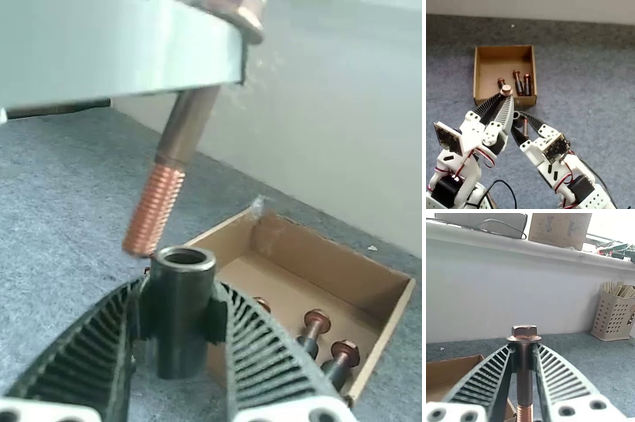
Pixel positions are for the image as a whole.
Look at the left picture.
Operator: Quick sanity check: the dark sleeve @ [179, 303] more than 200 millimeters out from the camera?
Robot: No.
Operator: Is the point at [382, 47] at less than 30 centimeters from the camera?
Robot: No.
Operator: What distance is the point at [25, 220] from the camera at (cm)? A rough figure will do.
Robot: Approximately 40 centimeters.
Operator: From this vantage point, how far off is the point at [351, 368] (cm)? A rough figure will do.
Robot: Approximately 29 centimeters.
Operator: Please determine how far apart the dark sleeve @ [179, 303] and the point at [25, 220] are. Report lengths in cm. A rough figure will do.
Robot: Approximately 34 centimeters.
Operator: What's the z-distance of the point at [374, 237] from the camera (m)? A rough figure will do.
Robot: Approximately 0.48 meters.
